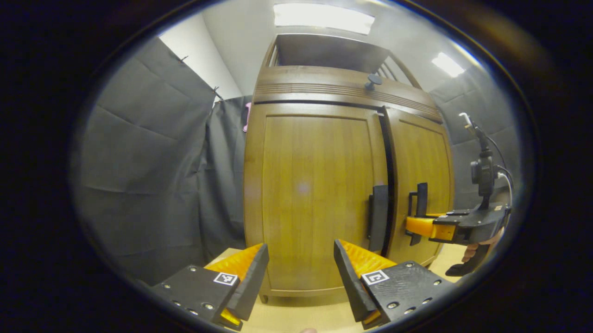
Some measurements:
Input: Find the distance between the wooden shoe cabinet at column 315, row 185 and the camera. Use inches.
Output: 8.7 inches
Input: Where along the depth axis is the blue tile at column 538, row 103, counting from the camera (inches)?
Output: I don't see a blue tile.
